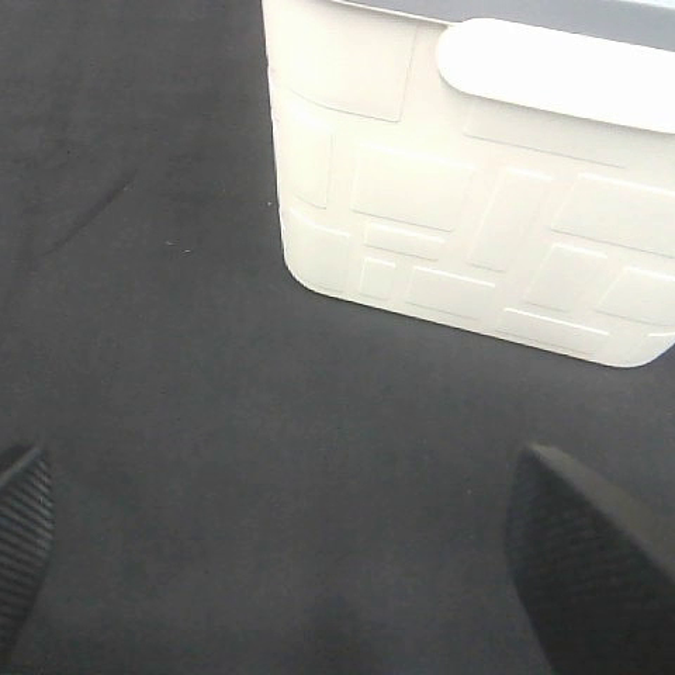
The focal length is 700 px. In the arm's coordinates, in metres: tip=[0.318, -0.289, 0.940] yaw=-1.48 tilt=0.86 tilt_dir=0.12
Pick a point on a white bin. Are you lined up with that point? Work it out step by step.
White bin: pixel (508, 211)
Spot straight below the gripper: (283, 615)
Offset right in the picture ≈ 0.092 m
Offset up in the picture ≈ 0.144 m
Picture right, in the arm's axes = (cos(yaw), sin(yaw)) = (cos(-1.48), sin(-1.48)) = (0.091, -0.996)
Picture up, in the arm's axes = (-sin(yaw), cos(yaw)) = (0.996, 0.091)
Move = offset right * picture right + offset up * picture up = 0.092 * (0.091, -0.996) + 0.144 * (0.996, 0.091) = (0.152, -0.079) m
Goal = tip + move = (0.318, -0.289) + (0.152, -0.079) = (0.470, -0.368) m
Length of the move = sqrt(0.152^2 + (-0.079)^2) = 0.171 m
Lined up (within 0.02 m)? 0.171 >= 0.02, so no
